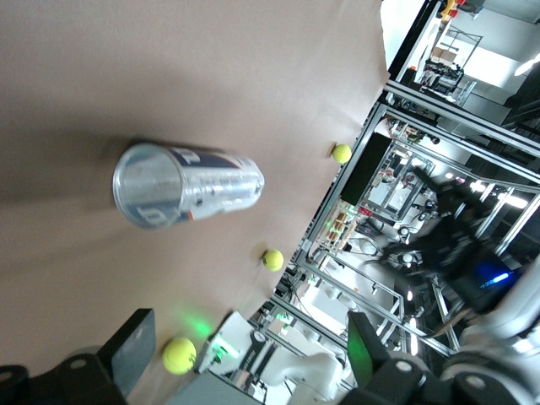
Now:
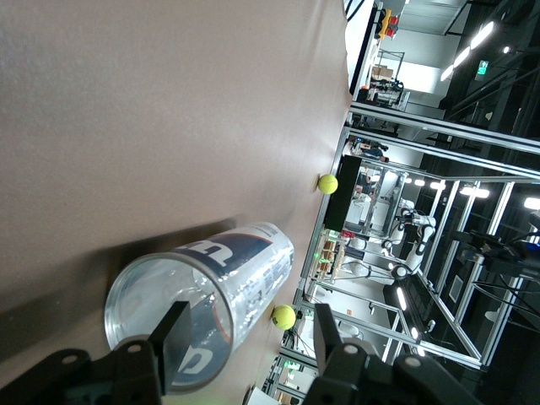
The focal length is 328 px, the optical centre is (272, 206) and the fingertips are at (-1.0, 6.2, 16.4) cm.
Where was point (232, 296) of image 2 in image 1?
[187, 182]
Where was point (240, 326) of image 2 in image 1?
[188, 200]
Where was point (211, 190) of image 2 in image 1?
[203, 120]
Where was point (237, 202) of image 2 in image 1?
[229, 137]
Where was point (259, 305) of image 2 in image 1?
[210, 197]
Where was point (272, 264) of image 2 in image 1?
[231, 181]
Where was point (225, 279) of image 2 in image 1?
[185, 170]
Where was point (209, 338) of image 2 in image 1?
[169, 209]
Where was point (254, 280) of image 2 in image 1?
[210, 181]
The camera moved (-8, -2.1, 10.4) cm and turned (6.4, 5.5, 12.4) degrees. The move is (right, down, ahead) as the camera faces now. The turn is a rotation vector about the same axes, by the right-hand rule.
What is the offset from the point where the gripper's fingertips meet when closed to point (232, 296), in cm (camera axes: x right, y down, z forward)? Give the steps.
Match in image 1: (187, 182)
Lens distortion: small
With the camera's turn undone = (187, 182) rotated by (-6.4, -5.5, -12.4) degrees = (153, 241)
Shift in x = 153 - 232 = -79 px
Pixels from centre = 153 - 272 = -119 px
Depth = (focal length · move right - pixels from centre · move ahead) / shift = (328 · (-8) - (-119) · 10.4) / (-79) = (-2624 - (-1237.6)) / (-79) = -1386.4 / (-79) = 17.5 cm
Right of the camera = (x - centre x) · depth / focal length = (232 - 272) · 17.5 / 328 = -2.1 cm
Down from the camera = (y - centre y) · depth / focal length = (296 - 206) · 17.5 / 328 = 4.8 cm
From the fingertips = (right, down, depth) - fingertips = (-2.1, 4.8, 17.5) - (-1.0, 6.2, 16.4) = (-1.1, -1.4, 1.1) cm
Between the fingers? maybe
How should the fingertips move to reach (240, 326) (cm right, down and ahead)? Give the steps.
Match in image 1: (188, 200)
Lens distortion: small
With the camera's turn undone = (188, 200) rotated by (-6.4, -5.5, -12.4) degrees = (158, 259)
Shift in x = 158 - 240 = -82 px
Pixels from centre = 158 - 272 = -114 px
Depth = (focal length · move right - pixels from centre · move ahead) / shift = (328 · (-8) - (-114) · 10.4) / (-82) = (-2624 - (-1185.6)) / (-82) = -1438.4 / (-82) = 17.5 cm
Right of the camera = (x - centre x) · depth / focal length = (240 - 272) · 17.5 / 328 = -1.7 cm
Down from the camera = (y - centre y) · depth / focal length = (326 - 206) · 17.5 / 328 = 6.4 cm
From the fingertips = (right, down, depth) - fingertips = (-1.7, 6.4, 17.5) - (-1.0, 6.2, 16.4) = (-0.7, 0.2, 1.1) cm
Between the fingers? maybe
